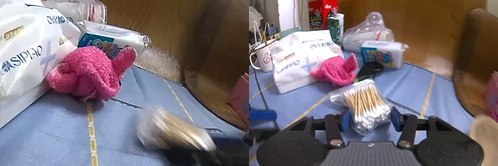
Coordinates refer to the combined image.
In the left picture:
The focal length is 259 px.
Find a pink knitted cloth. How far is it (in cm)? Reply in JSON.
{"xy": [91, 74], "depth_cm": 23.5}
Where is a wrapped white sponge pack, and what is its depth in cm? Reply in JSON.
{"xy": [112, 40], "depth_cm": 33.1}
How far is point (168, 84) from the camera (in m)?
0.430
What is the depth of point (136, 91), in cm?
34.3
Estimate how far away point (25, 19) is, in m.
0.189
